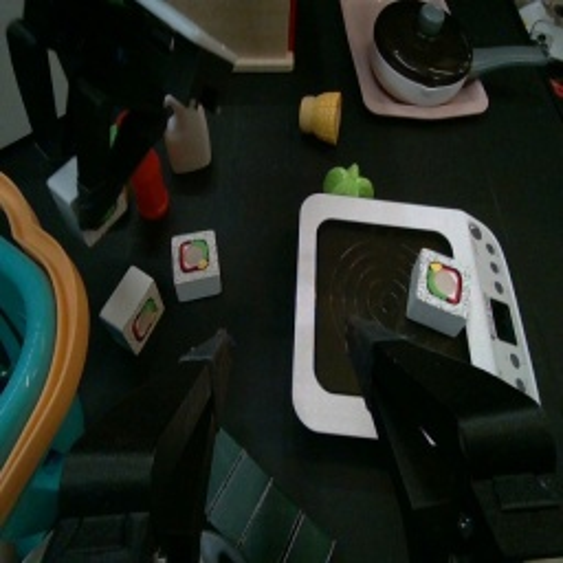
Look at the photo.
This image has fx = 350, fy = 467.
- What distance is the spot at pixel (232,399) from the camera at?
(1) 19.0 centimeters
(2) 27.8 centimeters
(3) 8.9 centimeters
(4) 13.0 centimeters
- 2
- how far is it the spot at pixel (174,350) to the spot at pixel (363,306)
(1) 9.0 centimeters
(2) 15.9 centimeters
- 2
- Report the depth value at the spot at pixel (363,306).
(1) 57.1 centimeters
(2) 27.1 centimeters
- 2
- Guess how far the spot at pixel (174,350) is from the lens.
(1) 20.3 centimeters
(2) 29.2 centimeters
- 2
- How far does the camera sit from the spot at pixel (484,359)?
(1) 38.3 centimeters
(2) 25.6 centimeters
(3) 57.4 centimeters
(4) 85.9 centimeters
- 2
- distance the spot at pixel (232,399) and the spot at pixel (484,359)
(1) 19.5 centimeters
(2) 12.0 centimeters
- 1
